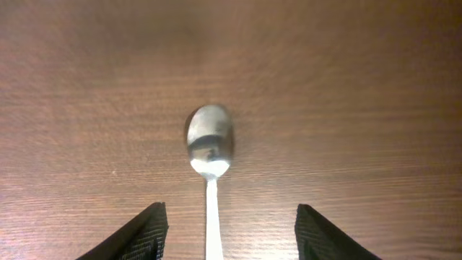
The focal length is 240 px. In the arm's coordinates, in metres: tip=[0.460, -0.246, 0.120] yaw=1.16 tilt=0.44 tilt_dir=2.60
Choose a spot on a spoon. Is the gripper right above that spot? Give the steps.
Spoon: pixel (209, 139)
Going straight down, the gripper lands at: (221, 169)
Offset right in the picture ≈ -0.010 m
Offset up in the picture ≈ 0.026 m
Picture right, in the arm's axes = (cos(yaw), sin(yaw)) = (cos(1.16), sin(1.16)) = (0.399, 0.917)
Picture up, in the arm's axes = (-sin(yaw), cos(yaw)) = (-0.917, 0.399)
Move = offset right × picture right + offset up × picture up = -0.010 × (0.399, 0.917) + 0.026 × (-0.917, 0.399) = (-0.028, 0.001) m
Target = tip + move = (0.460, -0.246) + (-0.028, 0.001) = (0.432, -0.245) m
Distance to move = √((-0.028)² + 0.001²) = 0.028 m
Lined up (within 0.02 m)? 0.028 ≥ 0.02, so no
